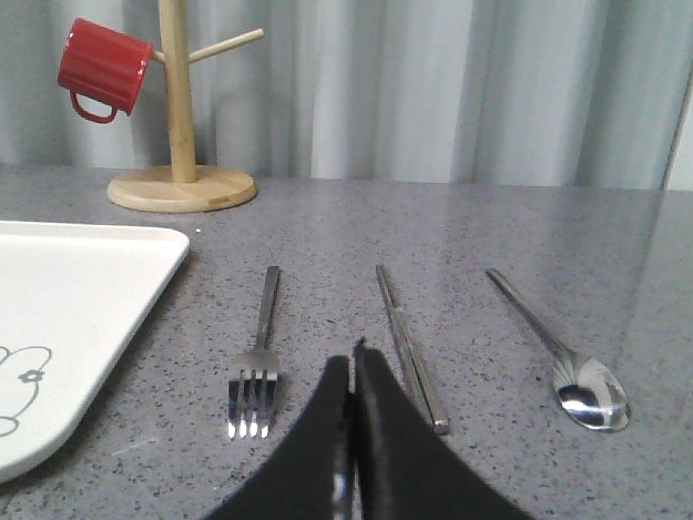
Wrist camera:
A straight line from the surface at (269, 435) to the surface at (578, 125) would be 22.7 in long.
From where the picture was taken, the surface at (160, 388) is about 10.9 in away.
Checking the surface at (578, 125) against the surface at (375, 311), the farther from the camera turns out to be the surface at (578, 125).
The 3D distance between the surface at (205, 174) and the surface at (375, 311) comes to 13.1 in.
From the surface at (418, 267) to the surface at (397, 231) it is 3.3 in.
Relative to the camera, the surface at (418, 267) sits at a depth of 17.1 in.
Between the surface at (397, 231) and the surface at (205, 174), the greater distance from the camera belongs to the surface at (205, 174).
